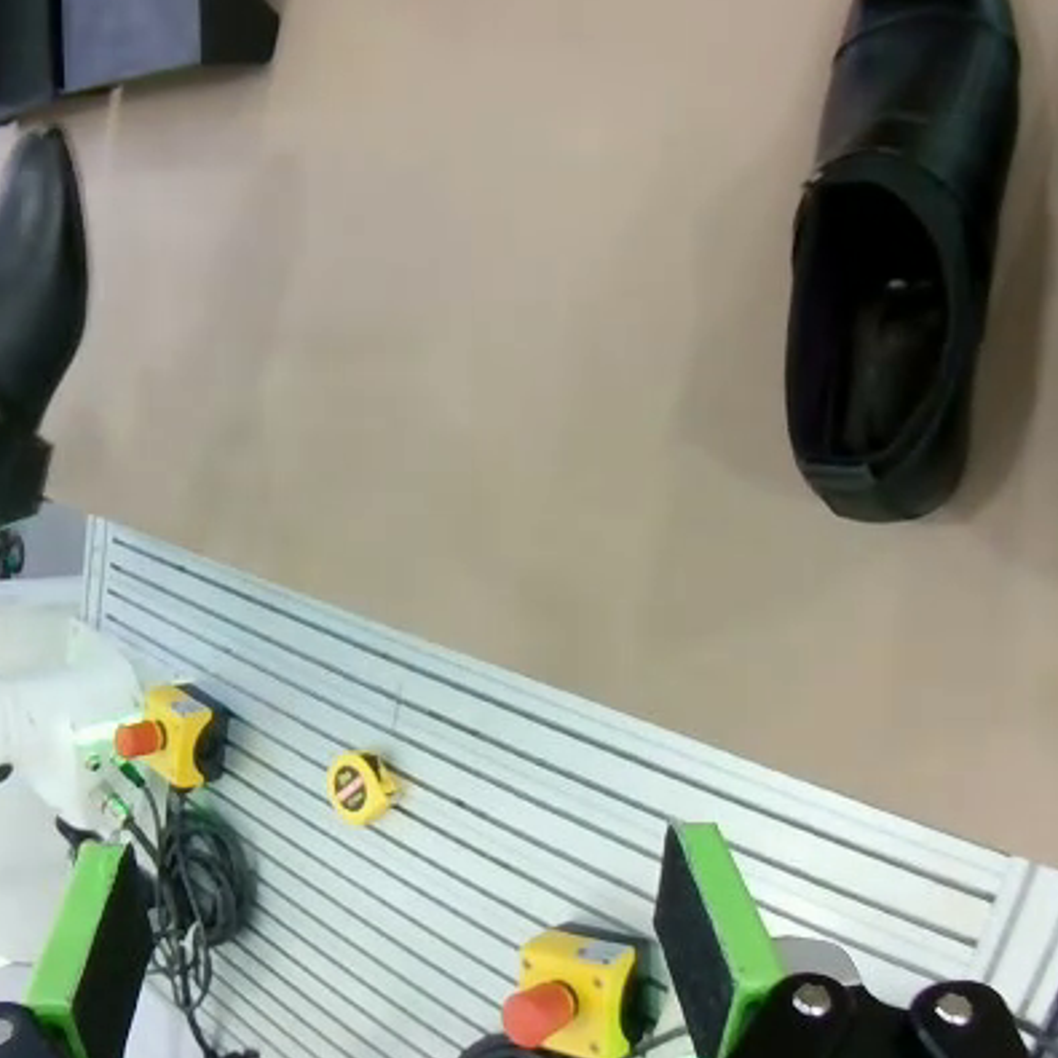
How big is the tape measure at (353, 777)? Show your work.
Physical size: about 6.2 cm
Edges: (339, 756), (379, 816)
Apparent size = sqrt((379 - 339)^2 + (816 - 756)^2) = 72 px
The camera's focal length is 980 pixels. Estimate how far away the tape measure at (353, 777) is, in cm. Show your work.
Depth = focal length * physical size / apparent size = 980 * 6.2 / 72 = 84.4 cm
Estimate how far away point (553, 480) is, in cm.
50.7
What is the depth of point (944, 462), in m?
0.32
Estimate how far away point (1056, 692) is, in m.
0.33
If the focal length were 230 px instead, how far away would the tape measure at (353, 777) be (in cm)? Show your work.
Depth = focal length * physical size / apparent size = 230 * 6.2 / 72 = 19.8 cm
